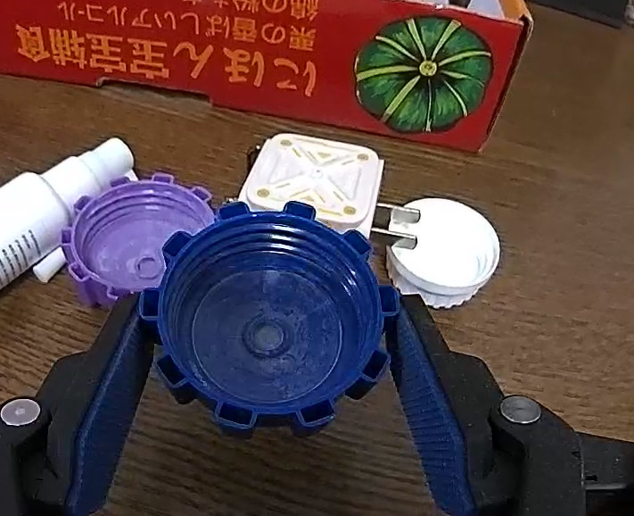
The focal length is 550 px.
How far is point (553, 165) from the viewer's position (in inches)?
9.87

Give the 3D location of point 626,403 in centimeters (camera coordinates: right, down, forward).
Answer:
(10.8, 5.5, 16.7)

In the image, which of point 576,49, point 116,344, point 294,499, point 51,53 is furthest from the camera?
point 576,49

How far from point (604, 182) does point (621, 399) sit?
12.3 cm

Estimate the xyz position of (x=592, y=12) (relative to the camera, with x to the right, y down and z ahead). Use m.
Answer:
(0.245, -0.199, 0.397)

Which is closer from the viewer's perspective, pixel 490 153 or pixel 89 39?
pixel 89 39

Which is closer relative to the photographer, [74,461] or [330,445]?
[74,461]

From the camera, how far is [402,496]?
14.2 cm

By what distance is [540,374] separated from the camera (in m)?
0.172

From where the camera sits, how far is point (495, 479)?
0.072 meters

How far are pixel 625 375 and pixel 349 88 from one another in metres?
0.163

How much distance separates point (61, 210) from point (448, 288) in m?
0.129

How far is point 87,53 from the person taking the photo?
0.752 feet

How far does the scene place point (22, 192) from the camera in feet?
0.526

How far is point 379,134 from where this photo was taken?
0.247 metres

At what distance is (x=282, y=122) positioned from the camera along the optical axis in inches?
9.61

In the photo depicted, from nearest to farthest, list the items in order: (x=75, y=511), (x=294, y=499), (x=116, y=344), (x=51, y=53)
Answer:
1. (x=75, y=511)
2. (x=116, y=344)
3. (x=294, y=499)
4. (x=51, y=53)

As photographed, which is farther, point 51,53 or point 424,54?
point 51,53

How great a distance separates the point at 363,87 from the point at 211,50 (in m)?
0.068

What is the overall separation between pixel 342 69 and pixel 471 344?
0.404 feet

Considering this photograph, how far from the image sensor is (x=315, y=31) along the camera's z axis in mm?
209

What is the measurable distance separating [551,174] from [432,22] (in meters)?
0.098

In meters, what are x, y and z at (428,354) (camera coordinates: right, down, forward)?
(0.020, 0.018, 0.096)
